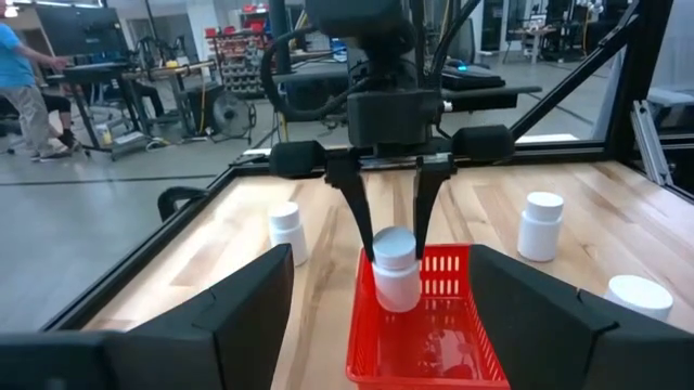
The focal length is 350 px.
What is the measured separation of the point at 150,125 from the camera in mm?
4019

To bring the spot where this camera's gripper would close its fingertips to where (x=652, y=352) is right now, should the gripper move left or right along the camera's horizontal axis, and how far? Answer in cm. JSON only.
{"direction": "right", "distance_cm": 3.2}

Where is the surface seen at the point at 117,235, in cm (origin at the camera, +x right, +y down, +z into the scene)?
(-149.4, 24.0, 223.8)

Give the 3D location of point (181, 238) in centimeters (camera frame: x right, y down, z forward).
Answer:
(-24.2, 5.8, 50.3)

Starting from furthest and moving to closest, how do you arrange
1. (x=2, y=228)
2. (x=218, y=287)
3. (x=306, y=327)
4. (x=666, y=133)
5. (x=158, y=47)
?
1. (x=158, y=47)
2. (x=2, y=228)
3. (x=666, y=133)
4. (x=306, y=327)
5. (x=218, y=287)

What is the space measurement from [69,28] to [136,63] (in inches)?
23.68

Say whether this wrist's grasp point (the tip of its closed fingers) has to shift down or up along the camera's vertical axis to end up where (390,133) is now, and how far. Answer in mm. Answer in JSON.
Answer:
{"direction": "up", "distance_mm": 60}

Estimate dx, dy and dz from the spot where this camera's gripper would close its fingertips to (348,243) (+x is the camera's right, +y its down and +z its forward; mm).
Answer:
(-12, 40, 349)

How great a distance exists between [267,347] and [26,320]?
7.089 feet

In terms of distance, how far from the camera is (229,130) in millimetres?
3853

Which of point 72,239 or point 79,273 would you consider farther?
point 72,239

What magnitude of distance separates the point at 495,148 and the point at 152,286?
395 mm

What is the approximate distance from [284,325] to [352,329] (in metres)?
0.17

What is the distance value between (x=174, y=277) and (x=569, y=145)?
71.2cm

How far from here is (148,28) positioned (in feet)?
12.91

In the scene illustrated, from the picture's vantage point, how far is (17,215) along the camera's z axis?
263.3 cm

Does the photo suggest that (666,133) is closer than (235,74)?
Yes

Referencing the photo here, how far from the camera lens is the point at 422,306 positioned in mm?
342

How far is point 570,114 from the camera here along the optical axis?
3313mm

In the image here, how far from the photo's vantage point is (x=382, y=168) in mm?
668

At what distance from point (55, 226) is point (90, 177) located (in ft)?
3.35

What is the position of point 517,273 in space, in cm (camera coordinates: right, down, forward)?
(4.0, 1.8, 8.3)

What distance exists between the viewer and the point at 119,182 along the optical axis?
10.115 ft

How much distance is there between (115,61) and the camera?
3571 millimetres

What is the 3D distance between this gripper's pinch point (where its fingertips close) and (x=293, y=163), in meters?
0.18

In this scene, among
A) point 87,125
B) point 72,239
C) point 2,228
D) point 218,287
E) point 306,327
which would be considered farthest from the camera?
point 87,125

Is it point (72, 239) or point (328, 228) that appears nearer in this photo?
point (328, 228)
